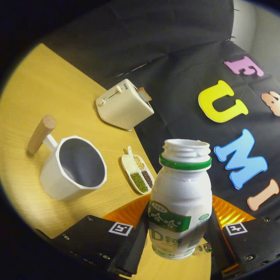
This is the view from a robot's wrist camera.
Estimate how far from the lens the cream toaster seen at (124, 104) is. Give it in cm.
44.4 cm
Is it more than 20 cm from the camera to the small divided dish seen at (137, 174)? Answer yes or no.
yes
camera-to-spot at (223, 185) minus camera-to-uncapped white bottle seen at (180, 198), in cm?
51.2 cm
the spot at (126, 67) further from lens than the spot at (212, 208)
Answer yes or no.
yes
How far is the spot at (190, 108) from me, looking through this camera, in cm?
73.8 cm
